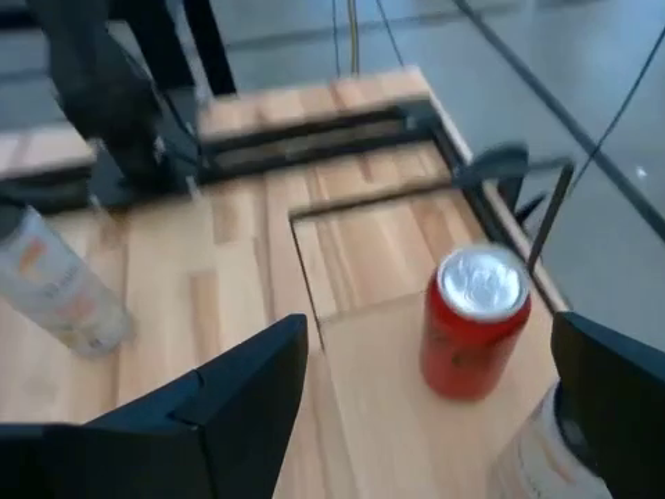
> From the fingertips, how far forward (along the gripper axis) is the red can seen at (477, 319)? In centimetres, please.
about 13.5cm
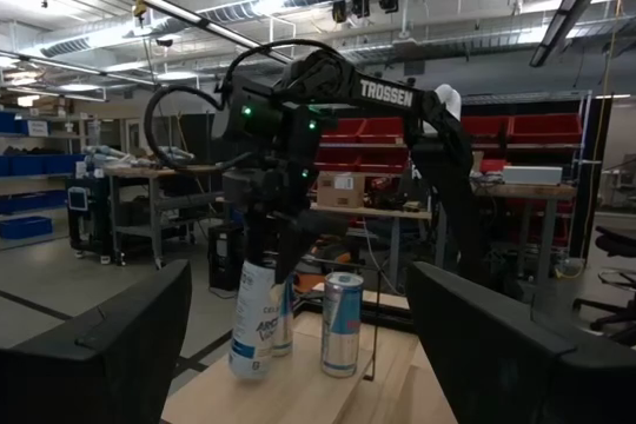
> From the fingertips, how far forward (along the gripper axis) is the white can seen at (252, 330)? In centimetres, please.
about 30.3cm
